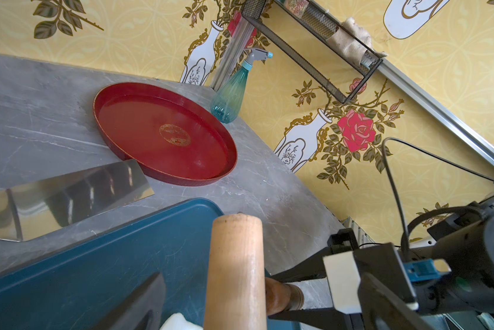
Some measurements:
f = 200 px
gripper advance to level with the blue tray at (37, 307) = 47 millimeters
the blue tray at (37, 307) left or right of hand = left
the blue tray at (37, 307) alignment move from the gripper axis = 203 millimeters to the left; 98 millimeters down
